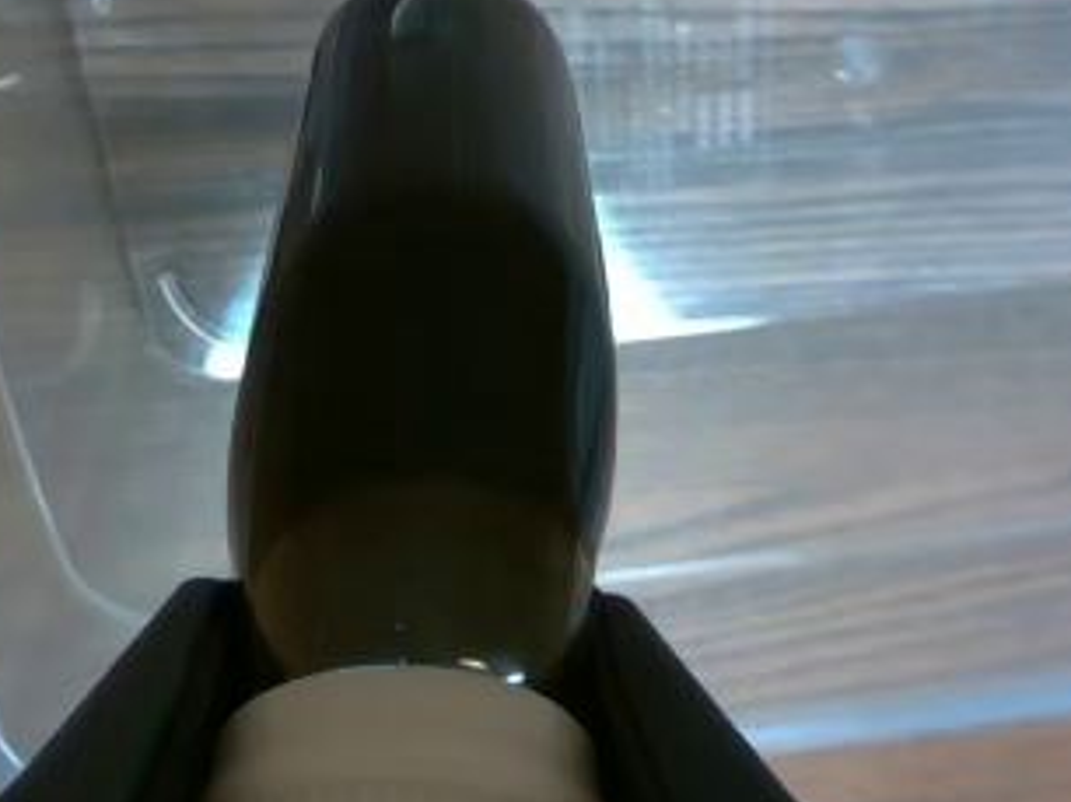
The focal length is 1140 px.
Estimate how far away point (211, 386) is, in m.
0.245
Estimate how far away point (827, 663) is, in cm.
28.9
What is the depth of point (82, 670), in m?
0.278
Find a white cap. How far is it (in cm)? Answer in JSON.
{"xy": [390, 765], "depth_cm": 6.5}
